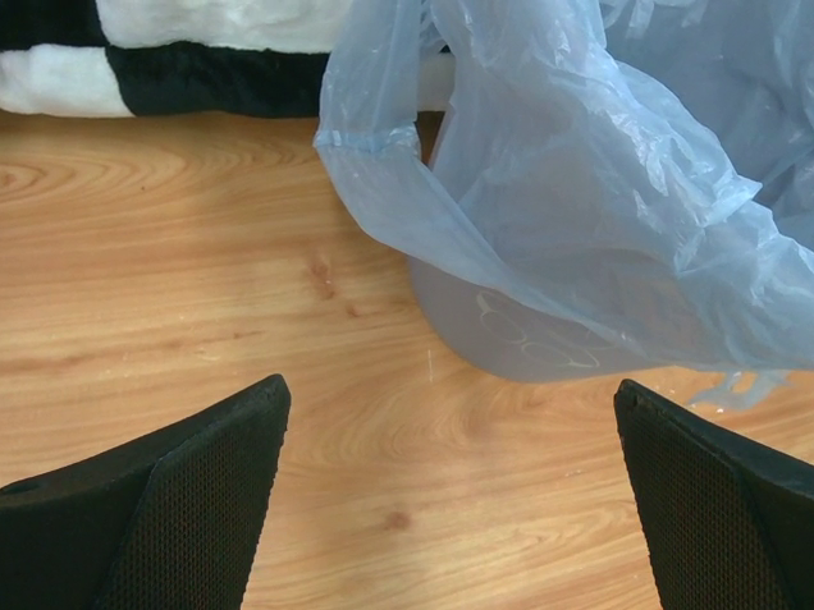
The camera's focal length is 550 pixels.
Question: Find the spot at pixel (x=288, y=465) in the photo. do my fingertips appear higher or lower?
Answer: Higher.

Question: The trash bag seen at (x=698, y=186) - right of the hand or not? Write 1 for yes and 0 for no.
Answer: 1

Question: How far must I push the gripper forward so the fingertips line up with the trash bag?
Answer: 1 in.

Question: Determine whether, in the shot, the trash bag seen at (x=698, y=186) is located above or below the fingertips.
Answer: Above.

